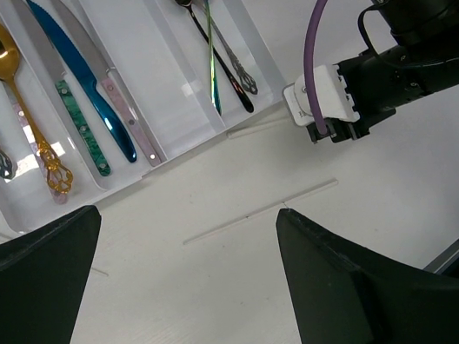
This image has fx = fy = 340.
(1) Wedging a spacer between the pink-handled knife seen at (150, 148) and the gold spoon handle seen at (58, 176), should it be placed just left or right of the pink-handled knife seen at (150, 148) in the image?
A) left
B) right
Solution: A
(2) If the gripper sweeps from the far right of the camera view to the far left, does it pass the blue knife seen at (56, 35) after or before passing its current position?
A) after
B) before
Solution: A
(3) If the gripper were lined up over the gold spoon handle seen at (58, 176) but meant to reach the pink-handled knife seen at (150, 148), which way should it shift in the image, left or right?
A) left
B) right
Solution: B
